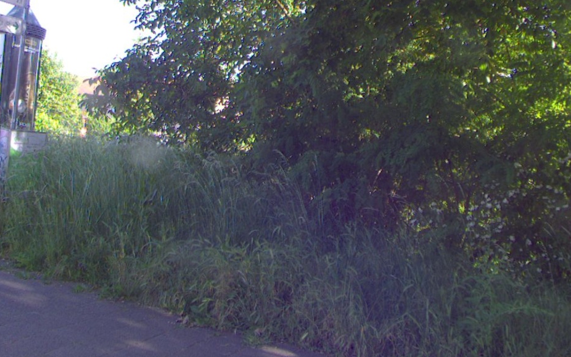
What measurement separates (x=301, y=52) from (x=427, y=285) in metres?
3.15

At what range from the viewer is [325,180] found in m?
7.66

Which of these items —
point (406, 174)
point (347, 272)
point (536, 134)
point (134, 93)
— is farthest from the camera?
point (134, 93)

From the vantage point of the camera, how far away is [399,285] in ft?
18.6

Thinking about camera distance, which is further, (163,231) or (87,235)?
(163,231)

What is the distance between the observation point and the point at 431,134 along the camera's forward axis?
23.7 ft

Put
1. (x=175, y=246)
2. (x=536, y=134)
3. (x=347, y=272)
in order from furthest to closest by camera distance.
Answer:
(x=536, y=134)
(x=175, y=246)
(x=347, y=272)

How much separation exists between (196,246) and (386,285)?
1.95 m

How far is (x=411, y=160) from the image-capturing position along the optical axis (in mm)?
7184

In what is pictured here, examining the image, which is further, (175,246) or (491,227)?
(491,227)

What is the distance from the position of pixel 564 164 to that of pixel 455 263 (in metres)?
3.16

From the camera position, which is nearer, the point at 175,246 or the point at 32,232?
the point at 175,246

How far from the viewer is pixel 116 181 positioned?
24.8 ft

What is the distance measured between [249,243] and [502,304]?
248cm

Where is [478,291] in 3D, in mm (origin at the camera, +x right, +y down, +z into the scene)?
(1471, 840, 4942)

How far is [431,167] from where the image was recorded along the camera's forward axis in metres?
7.08

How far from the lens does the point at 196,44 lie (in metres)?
9.68

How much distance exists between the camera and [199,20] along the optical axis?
9708 mm

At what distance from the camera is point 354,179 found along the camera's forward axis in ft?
26.6

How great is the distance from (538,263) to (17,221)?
217 inches

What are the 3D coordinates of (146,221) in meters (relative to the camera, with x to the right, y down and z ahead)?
(-1.59, 0.47, 6.82)

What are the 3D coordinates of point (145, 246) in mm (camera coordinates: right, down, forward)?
(-1526, 716, 6510)

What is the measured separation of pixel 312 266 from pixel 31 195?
359 centimetres
